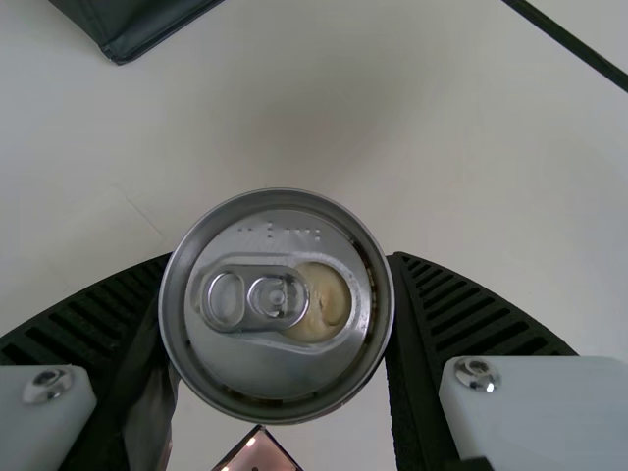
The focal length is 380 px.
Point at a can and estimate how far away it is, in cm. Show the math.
Location: (278, 298)
Endpoints: (276, 189), (276, 423)
Apparent size = 423 − 189 = 234 px
Actual size ≈ 5.7 cm
Depth = focal length × actual size / apparent size = 380 × 5.7 / 234 = 9.3 cm
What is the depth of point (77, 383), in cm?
6.8
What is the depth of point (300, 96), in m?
0.282
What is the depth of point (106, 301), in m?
0.092
